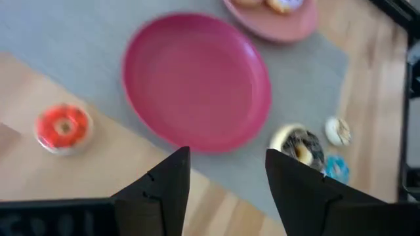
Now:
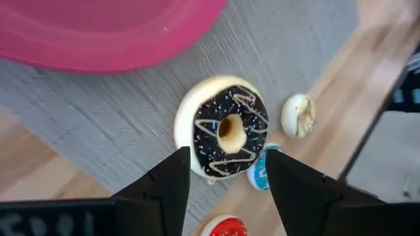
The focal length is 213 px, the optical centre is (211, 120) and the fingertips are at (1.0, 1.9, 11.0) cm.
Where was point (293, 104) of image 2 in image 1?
[330, 125]
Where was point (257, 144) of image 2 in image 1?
[320, 158]
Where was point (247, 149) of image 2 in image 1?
[316, 161]
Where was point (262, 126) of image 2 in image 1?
[318, 146]
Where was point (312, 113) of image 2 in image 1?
[346, 126]
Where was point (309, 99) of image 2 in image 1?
[339, 119]
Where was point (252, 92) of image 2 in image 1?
[303, 129]
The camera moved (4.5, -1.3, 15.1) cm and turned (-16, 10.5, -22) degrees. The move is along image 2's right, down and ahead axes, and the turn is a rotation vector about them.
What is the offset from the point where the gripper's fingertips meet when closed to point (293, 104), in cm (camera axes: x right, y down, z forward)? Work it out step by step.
Match in image 1: (330, 125)
Lens distortion: small
Corrected for the turn = (330, 125) rotated by (16, -10.5, 22) degrees = (285, 102)
Shift in x = 285 − 293 = -8 px, too small to triangulate
Depth ≈ 21.9 cm
Right of the camera = (x − centre x) × depth / focal length = (293 − 211) × 21.9 / 213 = 8.4 cm
Down from the camera = (y − centre y) × depth / focal length = (104 − 120) × 21.9 / 213 = -1.6 cm
Offset = (right, down, depth) − fingertips = (8.4, -1.6, 21.9) − (1.0, 1.9, 11.0) = (7.4, -3.5, 10.9) cm
Between the fingers? no
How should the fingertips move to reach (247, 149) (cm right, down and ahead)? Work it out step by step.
Match in image 1: (316, 161)
Lens distortion: small
Corrected for the turn = (316, 161) rotated by (16, -10.5, 22) degrees = (259, 127)
Shift in y = 127 − 149 = -22 px
Pixels from centre = 127 − 120 = 7 px
Depth = (focal length × move down − pixels from centre × move ahead) / shift = (213 × (-1.3) − 7 × 15.1) / (-22) = (-276.9 − 105.7) / (-22) = -382.6 / (-22) = 17.4 cm
Right of the camera = (x − centre x) × depth / focal length = (247 − 211) × 17.4 / 213 = 2.9 cm
Down from the camera = (y − centre y) × depth / focal length = (149 − 120) × 17.4 / 213 = 2.4 cm
Offset = (right, down, depth) − fingertips = (2.9, 2.4, 17.4) − (1.0, 1.9, 11.0) = (1.9, 0.5, 6.4) cm
Between the fingers? no
